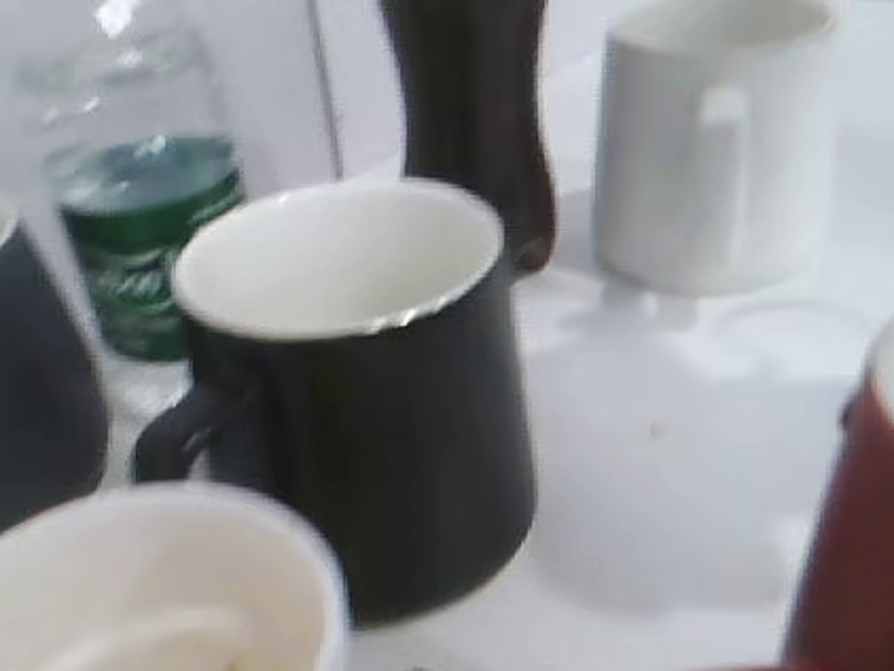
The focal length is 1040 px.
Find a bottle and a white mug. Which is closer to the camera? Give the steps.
Bottle: at (119, 94), depth ≈ 27.8 cm
White mug: at (717, 85), depth ≈ 31.1 cm
Comparison: 27.8 < 31.1
Answer: bottle
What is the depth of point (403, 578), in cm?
24.7
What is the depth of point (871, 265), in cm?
37.4
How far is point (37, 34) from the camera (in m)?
0.28
